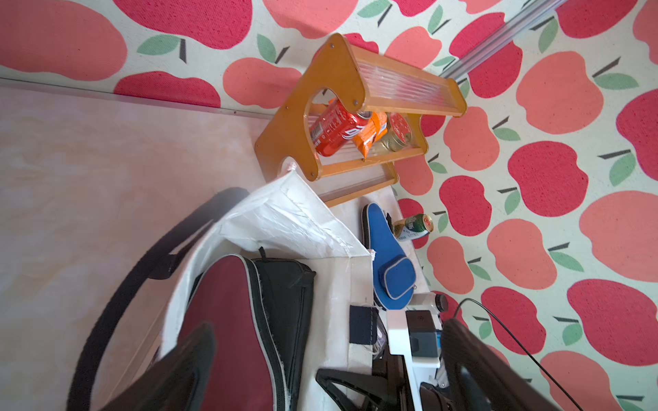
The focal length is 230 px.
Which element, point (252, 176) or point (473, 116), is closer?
point (252, 176)

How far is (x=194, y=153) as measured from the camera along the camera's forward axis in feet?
1.479

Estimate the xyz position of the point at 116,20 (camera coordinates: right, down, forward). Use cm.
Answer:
(-29.4, -24.1, 32.4)

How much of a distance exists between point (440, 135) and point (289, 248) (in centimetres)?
67.7

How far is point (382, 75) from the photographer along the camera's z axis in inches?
15.58

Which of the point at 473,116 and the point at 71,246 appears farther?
the point at 473,116

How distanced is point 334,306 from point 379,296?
33.6 cm

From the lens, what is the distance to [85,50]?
344mm

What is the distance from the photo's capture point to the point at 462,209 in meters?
0.753

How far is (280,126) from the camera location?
44.9 centimetres

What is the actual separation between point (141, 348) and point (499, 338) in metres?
0.913

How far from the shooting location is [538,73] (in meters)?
0.591

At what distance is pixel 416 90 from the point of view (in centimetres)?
47.8

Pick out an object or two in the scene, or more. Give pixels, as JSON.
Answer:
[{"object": "black-edged pouch", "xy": [230, 329]}]

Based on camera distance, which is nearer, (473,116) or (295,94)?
(295,94)

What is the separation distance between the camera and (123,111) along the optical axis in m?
0.401

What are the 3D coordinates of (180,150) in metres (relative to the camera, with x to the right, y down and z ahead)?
(-0.274, -0.091, 0.437)

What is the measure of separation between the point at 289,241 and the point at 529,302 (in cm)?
73.4
